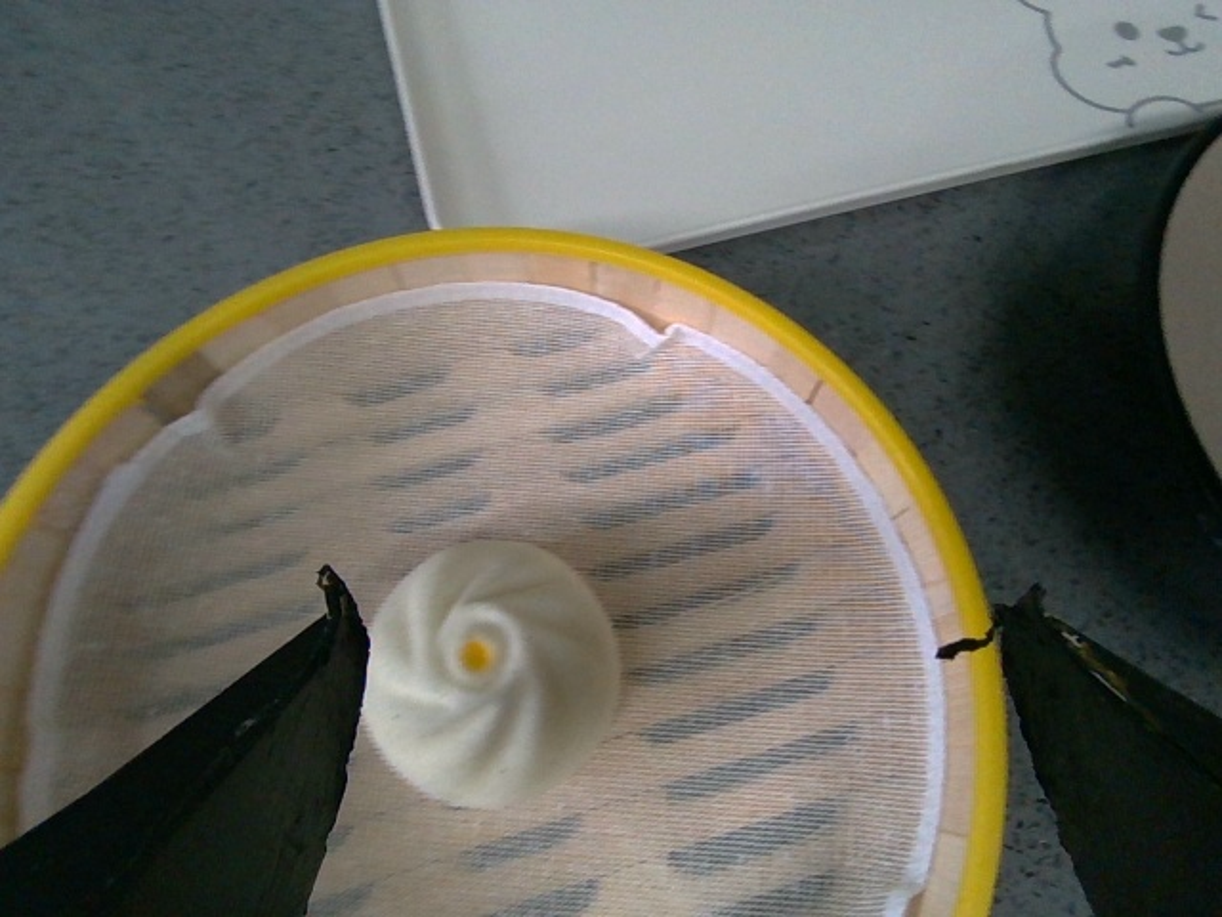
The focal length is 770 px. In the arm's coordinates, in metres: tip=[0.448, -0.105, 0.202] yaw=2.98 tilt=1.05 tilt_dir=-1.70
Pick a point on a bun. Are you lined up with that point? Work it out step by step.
Bun: at (491, 669)
Going straight down, the gripper lands at: (660, 750)
Offset right in the image ≈ -0.035 m
Offset up in the image ≈ 0.009 m
Image right, in the arm's axes = (cos(yaw), sin(yaw)) = (cos(2.98), sin(2.98)) = (-0.987, 0.161)
Image up, in the arm's axes = (-sin(yaw), cos(yaw)) = (-0.161, -0.987)
Move = offset right × image right + offset up × image up = -0.035 × (-0.987, 0.161) + 0.009 × (-0.161, -0.987) = (0.033, -0.015) m
Goal = tip + move = (0.448, -0.105) + (0.033, -0.015) = (0.481, -0.120) m
Distance to move = √(0.033² + (-0.015)²) = 0.036 m
Lined up (within 0.02 m)? 0.036 ≥ 0.02, so no
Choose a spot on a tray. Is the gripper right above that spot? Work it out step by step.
Tray: at (764, 96)
Going straight down, the gripper lands at: (660, 750)
Offset right in the image ≈ 0.047 m
Offset up in the image ≈ 0.246 m
Image right, in the arm's axes = (cos(yaw), sin(yaw)) = (cos(2.98), sin(2.98)) = (-0.987, 0.161)
Image up, in the arm's axes = (-sin(yaw), cos(yaw)) = (-0.161, -0.987)
Move = offset right × image right + offset up × image up = 0.047 × (-0.987, 0.161) + 0.246 × (-0.161, -0.987) = (-0.086, -0.235) m
Goal = tip + move = (0.448, -0.105) + (-0.086, -0.235) = (0.362, -0.340) m
Distance to move = √((-0.086)² + (-0.235)²) = 0.250 m
Lined up (within 0.02 m)? 0.250 ≥ 0.02, so no
